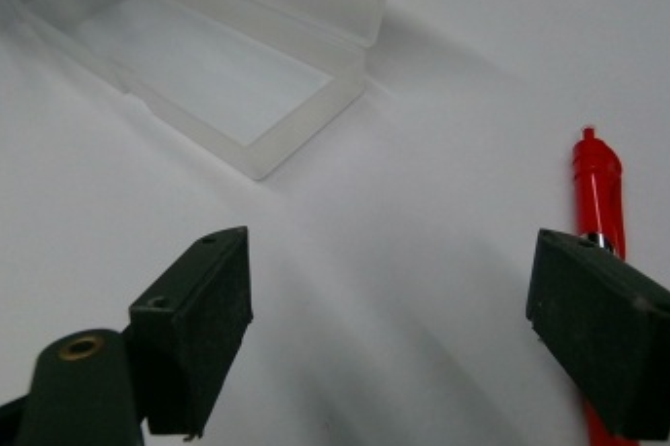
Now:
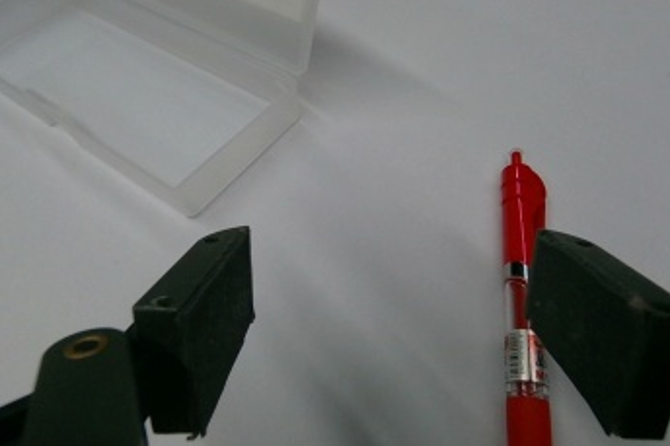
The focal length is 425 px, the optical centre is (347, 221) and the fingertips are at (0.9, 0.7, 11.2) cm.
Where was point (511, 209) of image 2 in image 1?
[584, 183]
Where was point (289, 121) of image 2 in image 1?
[353, 95]
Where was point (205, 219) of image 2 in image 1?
[271, 183]
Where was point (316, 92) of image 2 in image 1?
[381, 69]
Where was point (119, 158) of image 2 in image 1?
[189, 122]
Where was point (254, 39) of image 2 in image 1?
[324, 12]
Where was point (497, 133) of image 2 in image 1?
[567, 111]
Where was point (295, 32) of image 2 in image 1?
[365, 4]
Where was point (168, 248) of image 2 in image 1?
[232, 208]
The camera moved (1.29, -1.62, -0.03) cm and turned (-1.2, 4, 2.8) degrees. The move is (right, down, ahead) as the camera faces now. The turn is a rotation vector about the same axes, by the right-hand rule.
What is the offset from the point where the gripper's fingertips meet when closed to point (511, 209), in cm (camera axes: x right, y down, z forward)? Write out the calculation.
In image 1: (584, 183)
Lens distortion: small
Without the rotation = (584, 183) rotated by (1.2, -4, -2.8) degrees = (545, 165)
Shift in y = 165 - 209 = -44 px
Pixels from centre = 165 - 221 = -56 px
Depth = (focal length · move down - pixels from centre · move ahead) / shift = (425 · (-1.62) - (-56) · (-0.03)) / (-44) = (-688.5 - 1.68) / (-44) = -690.18 / (-44) = 15.7 cm
Right of the camera = (x - centre x) · depth / focal length = (511 - 347) · 15.7 / 425 = 6.1 cm
Down from the camera = (y - centre y) · depth / focal length = (209 - 221) · 15.7 / 425 = -0.4 cm
Offset = (right, down, depth) - fingertips = (6.1, -0.4, 15.7) - (0.9, 0.7, 11.2) = (5.2, -1.1, 4.5) cm
Between the fingers? no
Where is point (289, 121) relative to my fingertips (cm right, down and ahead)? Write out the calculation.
In image 1: (353, 95)
Lens distortion: small
Without the rotation = (353, 95) rotated by (1.2, -4, -2.8) degrees = (317, 86)
Shift in y = 86 - 121 = -35 px
Pixels from centre = 86 - 221 = -135 px
Depth = (focal length · move down - pixels from centre · move ahead) / shift = (425 · (-1.62) - (-135) · (-0.03)) / (-35) = (-688.5 - 4.05) / (-35) = -692.55 / (-35) = 19.8 cm
Right of the camera = (x - centre x) · depth / focal length = (289 - 347) · 19.8 / 425 = -2.7 cm
Down from the camera = (y - centre y) · depth / focal length = (121 - 221) · 19.8 / 425 = -4.7 cm
Offset = (right, down, depth) - fingertips = (-2.7, -4.7, 19.8) - (0.9, 0.7, 11.2) = (-3.6, -5.4, 8.6) cm
Between the fingers? no
